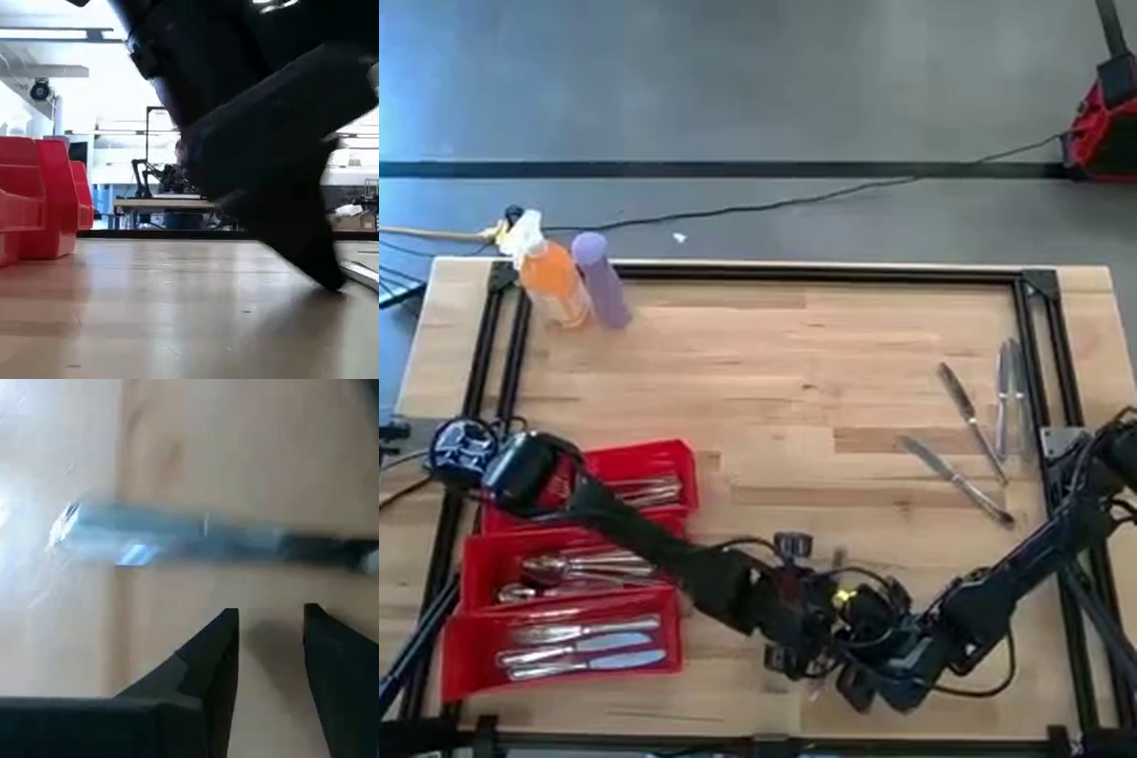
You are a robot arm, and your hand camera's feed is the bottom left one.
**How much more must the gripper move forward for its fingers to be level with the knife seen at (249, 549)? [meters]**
0.005 m.

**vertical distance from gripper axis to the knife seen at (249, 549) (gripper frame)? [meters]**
0.023 m up.

